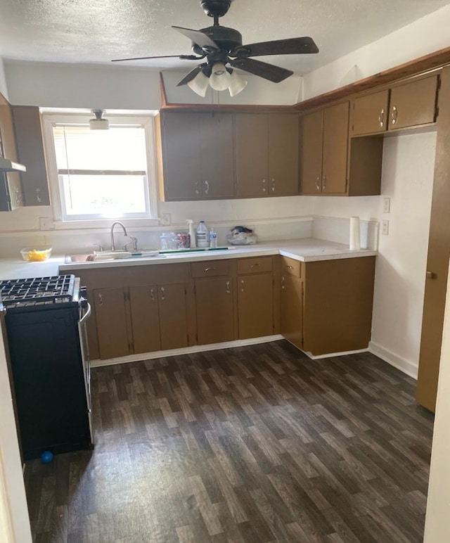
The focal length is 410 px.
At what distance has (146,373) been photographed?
3.40 m

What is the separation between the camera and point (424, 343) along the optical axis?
8.82 feet

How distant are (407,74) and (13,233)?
3.33 m

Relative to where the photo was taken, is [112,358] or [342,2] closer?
[342,2]

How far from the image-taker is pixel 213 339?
149 inches

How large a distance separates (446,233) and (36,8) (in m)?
2.66

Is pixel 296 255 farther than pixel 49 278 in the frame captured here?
Yes

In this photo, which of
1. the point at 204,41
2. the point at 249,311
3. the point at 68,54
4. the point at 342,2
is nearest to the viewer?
the point at 204,41

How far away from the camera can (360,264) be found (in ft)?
11.6

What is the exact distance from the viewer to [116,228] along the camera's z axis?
3.90 m

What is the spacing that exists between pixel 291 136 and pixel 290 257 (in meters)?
1.22

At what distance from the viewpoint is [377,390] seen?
3.04 metres

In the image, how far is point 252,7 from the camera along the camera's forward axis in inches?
93.8

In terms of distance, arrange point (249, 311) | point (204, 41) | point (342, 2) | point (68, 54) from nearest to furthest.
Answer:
point (204, 41) < point (342, 2) < point (68, 54) < point (249, 311)

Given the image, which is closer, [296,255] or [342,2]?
[342,2]

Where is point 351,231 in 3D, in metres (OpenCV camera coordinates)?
(1.09, -0.34, 3.55)

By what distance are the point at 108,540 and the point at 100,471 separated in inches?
19.0

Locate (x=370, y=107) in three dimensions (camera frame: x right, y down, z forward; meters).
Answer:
(1.07, -1.21, 3.04)

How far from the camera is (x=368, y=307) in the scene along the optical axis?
143 inches

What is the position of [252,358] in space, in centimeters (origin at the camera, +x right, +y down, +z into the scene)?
(25, 77, 364)

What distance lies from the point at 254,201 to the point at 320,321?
57.2 inches

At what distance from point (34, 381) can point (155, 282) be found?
1389mm

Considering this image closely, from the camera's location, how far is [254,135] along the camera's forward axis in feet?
12.7
